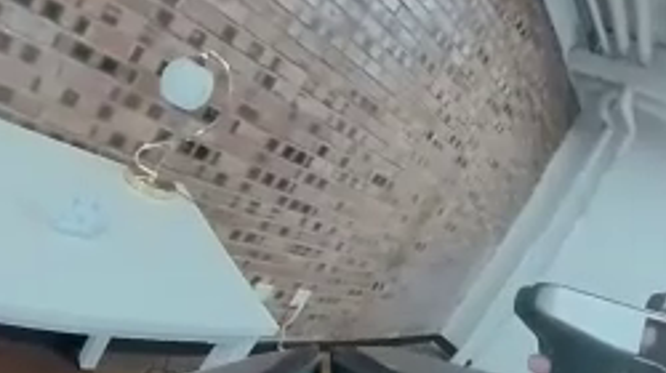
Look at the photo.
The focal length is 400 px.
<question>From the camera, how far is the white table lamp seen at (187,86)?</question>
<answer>I'd estimate 97.2 cm.</answer>
